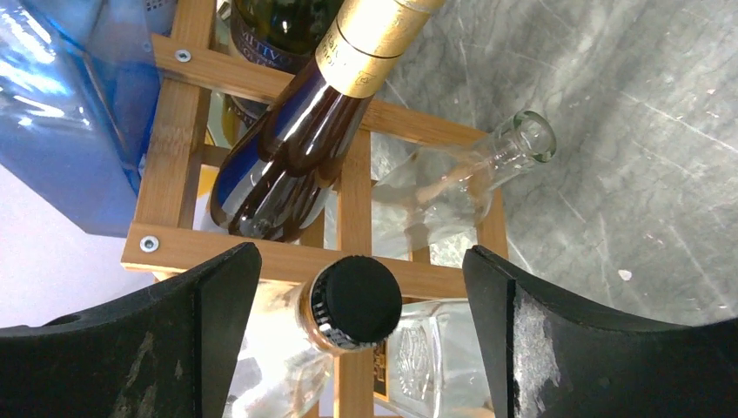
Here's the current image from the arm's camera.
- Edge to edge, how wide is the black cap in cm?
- Maybe 2.8 cm.
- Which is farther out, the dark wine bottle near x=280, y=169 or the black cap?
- It would be the dark wine bottle.
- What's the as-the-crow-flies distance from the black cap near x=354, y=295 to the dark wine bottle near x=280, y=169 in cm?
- About 11.4 cm apart.
